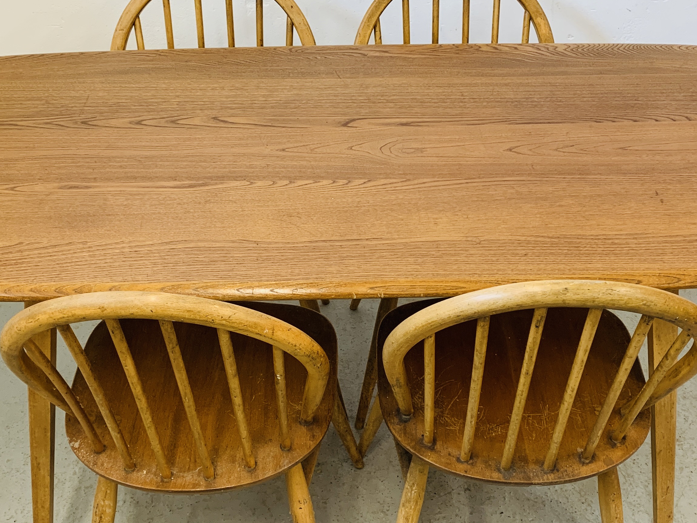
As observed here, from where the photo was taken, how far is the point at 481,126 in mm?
1340

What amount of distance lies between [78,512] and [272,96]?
0.95m

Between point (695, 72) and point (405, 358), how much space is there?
2.67ft

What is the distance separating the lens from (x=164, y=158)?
1.26 meters

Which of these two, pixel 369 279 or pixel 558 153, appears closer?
pixel 369 279

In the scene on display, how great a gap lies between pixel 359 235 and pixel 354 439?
622 mm

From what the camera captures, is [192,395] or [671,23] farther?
[671,23]

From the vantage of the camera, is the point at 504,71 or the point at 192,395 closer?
the point at 192,395

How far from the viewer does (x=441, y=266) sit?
41.1 inches

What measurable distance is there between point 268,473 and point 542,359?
1.69ft

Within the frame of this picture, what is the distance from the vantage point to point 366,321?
2015mm

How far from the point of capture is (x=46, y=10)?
1.95m

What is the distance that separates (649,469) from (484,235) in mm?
862

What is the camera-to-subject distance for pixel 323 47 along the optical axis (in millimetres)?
1601

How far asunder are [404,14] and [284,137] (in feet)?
1.99

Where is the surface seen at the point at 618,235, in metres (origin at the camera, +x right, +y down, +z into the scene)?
(0.39, -0.04, 1.09)

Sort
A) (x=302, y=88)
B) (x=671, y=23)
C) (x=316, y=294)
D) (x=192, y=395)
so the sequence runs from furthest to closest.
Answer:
(x=671, y=23) > (x=302, y=88) > (x=192, y=395) > (x=316, y=294)

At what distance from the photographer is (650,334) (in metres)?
1.48

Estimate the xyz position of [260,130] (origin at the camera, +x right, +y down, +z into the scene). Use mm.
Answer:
(-155, -228, 1331)

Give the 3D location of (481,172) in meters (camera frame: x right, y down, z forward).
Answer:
(0.21, -0.14, 1.23)

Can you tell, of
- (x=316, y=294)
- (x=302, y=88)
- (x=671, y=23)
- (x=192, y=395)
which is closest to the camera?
(x=316, y=294)

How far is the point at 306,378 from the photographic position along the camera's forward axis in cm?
129

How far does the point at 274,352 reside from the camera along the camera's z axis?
0.97 metres
